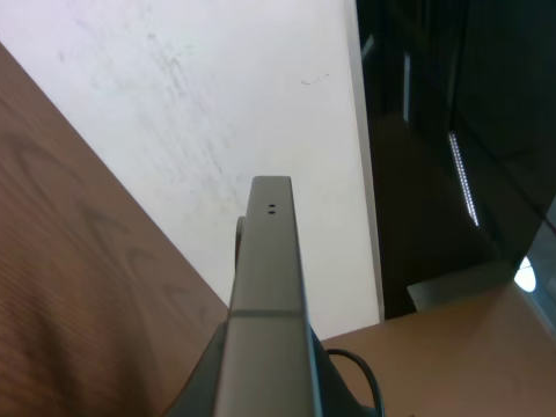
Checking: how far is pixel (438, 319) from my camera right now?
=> Approximately 1096 mm.
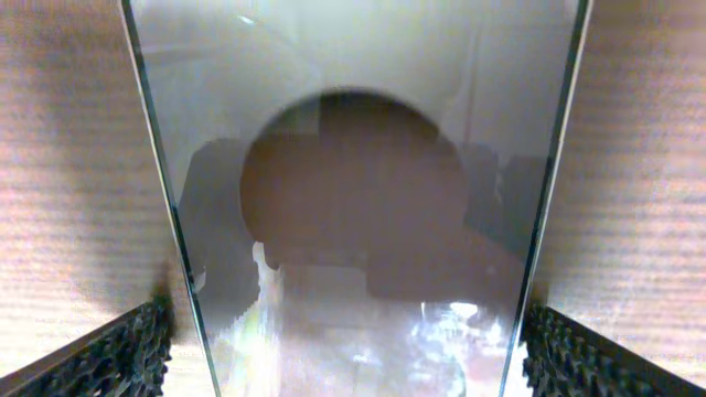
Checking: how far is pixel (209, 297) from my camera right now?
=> Approximately 87 mm.
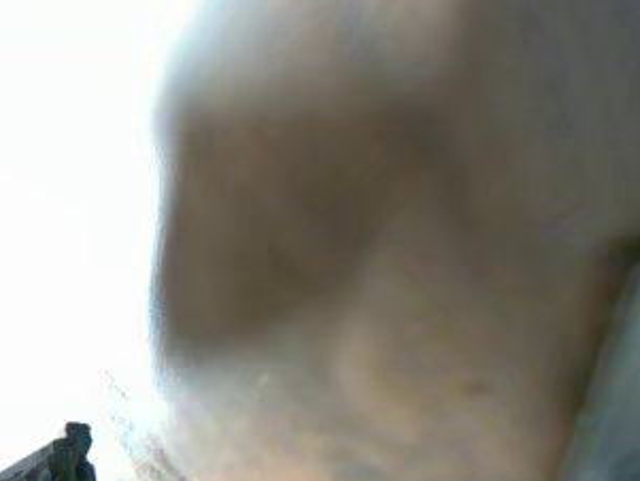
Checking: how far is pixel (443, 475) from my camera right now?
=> Approximately 137 mm.
